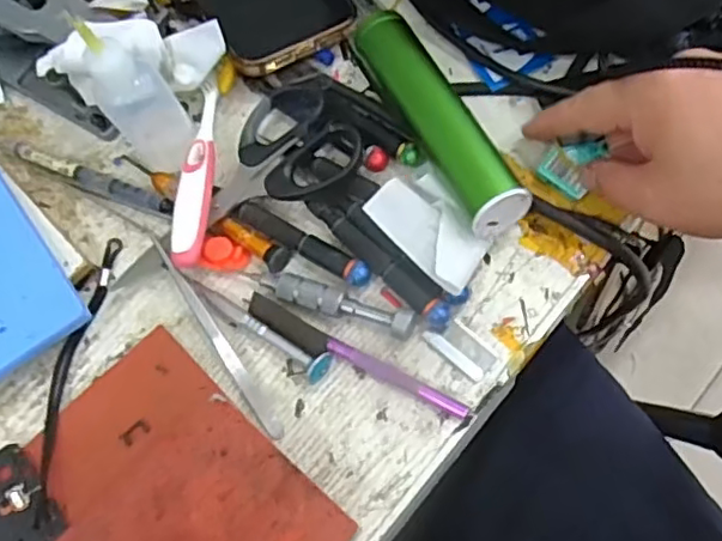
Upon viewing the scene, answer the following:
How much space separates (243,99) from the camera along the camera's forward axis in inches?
17.66

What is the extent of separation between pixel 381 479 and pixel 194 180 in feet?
0.63

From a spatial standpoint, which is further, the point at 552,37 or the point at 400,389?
the point at 552,37

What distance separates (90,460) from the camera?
369 mm

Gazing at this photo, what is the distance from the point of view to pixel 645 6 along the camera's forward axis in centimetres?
37.9

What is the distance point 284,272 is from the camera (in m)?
0.39

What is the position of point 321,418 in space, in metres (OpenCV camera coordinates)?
(-0.019, 0.077, 0.365)

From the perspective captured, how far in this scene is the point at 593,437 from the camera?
1.655ft

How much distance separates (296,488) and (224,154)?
203mm

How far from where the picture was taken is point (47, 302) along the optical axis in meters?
0.39

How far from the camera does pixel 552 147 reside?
0.39m

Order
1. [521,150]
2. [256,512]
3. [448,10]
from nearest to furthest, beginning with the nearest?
[256,512] < [521,150] < [448,10]

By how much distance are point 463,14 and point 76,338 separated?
0.30m

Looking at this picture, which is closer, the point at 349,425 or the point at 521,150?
the point at 349,425

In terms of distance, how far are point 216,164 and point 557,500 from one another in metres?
0.32

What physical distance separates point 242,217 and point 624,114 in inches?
8.29

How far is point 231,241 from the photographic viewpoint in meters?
0.40

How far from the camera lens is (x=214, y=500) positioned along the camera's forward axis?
12.81 inches

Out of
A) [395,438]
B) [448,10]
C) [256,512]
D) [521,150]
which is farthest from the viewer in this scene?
[448,10]

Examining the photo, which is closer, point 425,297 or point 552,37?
point 425,297

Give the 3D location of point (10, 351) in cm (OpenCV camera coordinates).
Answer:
(-17.6, 4.2, 38.0)

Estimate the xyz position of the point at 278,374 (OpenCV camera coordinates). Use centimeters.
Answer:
(-4.2, 5.5, 37.7)

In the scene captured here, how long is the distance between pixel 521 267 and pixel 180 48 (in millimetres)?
223
